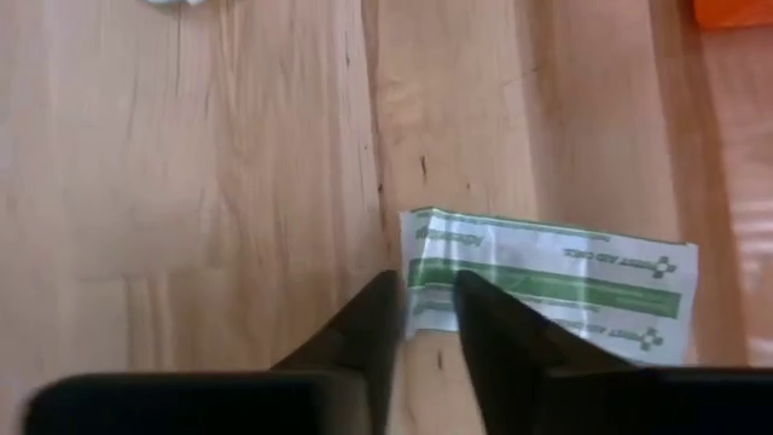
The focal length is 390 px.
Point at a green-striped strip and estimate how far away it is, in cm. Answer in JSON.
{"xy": [430, 271], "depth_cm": 10.8}
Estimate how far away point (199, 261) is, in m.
0.103
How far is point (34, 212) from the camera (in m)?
0.100
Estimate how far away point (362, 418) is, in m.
0.055
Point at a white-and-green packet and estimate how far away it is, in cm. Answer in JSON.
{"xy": [610, 283], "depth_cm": 11.1}
